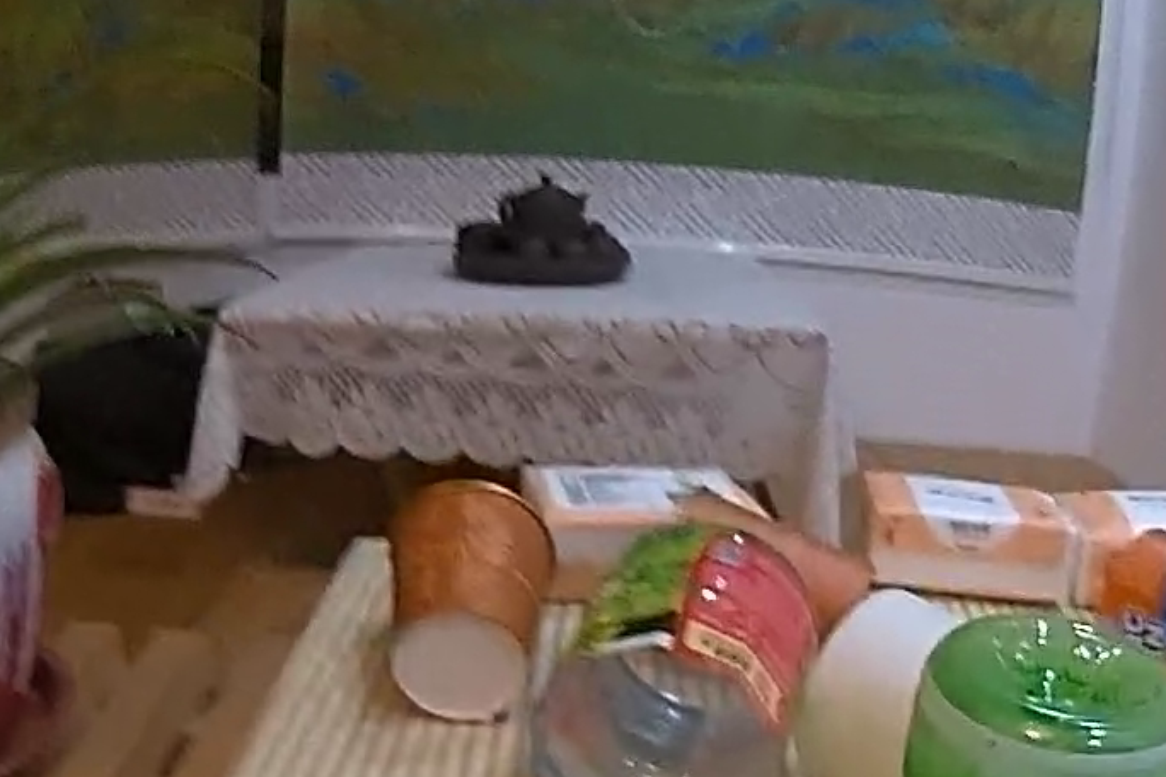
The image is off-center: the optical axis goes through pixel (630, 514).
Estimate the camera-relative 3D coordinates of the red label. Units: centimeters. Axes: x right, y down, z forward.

[3.5, 2.6, 33.9]

